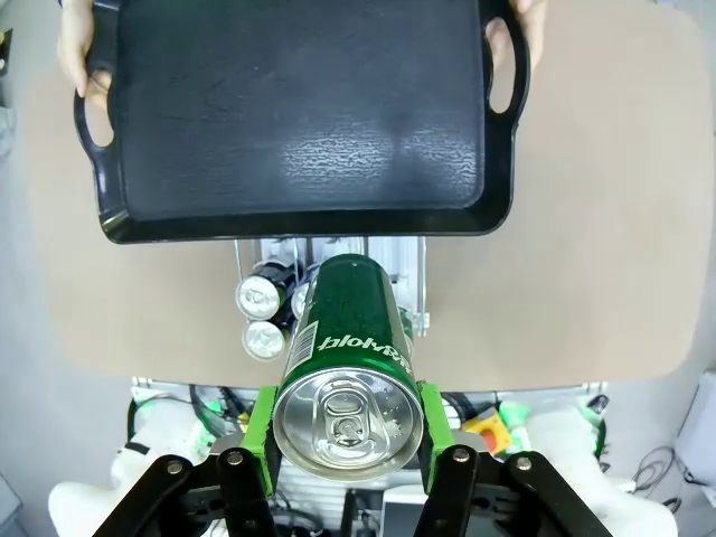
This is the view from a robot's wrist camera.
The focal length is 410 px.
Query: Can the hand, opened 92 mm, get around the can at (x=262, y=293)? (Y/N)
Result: Y
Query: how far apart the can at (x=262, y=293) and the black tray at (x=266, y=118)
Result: approx. 195 mm
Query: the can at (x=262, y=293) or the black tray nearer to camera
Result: the black tray
